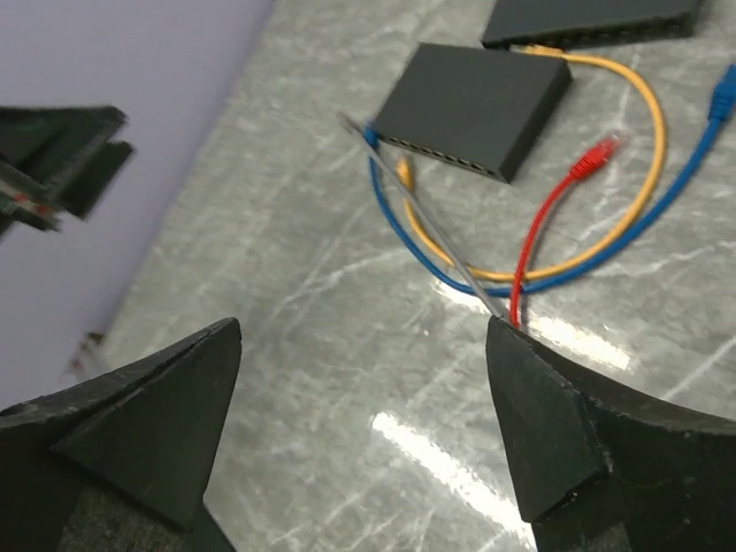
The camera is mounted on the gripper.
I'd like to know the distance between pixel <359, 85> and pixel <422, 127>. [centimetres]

15.5 cm

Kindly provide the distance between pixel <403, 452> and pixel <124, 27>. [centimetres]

67.0 cm

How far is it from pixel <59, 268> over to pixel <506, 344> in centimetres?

74.0 cm

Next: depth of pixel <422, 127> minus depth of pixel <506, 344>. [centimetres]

28.1 cm

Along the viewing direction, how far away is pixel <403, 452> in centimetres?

34.2 cm

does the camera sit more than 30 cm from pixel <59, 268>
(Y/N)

Y

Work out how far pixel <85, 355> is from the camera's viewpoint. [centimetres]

70.3 cm

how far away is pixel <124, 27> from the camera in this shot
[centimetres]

62.6 cm

